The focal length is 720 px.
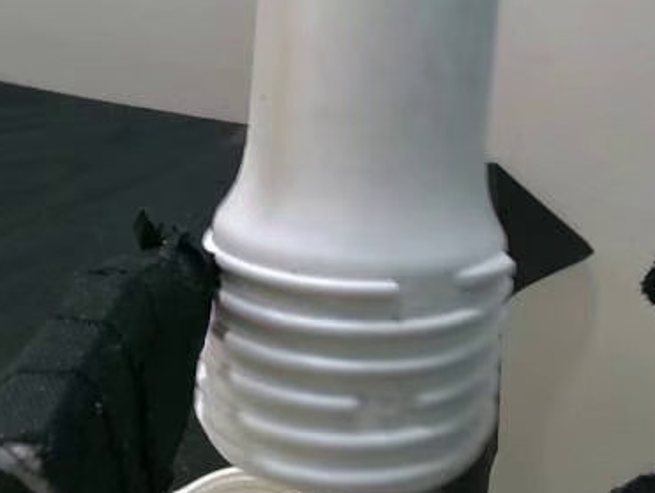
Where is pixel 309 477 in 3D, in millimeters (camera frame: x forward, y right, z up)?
(101, -2, -31)

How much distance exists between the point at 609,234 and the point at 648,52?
157 mm

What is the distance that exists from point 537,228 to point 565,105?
0.349ft

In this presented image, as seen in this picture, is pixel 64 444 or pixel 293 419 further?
pixel 293 419

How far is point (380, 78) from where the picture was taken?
93 millimetres

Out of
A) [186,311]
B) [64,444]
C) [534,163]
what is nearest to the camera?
[64,444]

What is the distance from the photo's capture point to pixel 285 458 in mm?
102

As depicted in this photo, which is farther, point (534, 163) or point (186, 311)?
point (534, 163)

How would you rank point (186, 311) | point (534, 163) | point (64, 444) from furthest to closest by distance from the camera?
1. point (534, 163)
2. point (186, 311)
3. point (64, 444)

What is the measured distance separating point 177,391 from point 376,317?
26 millimetres

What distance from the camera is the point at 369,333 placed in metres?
0.095

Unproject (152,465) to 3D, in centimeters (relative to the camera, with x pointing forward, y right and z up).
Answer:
(8.3, -1.9, -2.4)

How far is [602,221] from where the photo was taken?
1.919 feet

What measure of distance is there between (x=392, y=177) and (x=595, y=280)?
22.22 inches

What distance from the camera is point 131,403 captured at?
0.078 m

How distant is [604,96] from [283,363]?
50.5 cm

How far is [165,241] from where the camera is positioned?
0.092m

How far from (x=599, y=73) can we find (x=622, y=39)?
0.030 metres

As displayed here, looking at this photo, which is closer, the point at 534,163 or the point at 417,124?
the point at 417,124

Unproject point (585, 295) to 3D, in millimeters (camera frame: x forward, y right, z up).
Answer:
(621, 228, -44)

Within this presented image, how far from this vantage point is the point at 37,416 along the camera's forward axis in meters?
0.065

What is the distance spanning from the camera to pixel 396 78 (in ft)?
0.305

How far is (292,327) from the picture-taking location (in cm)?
9.7
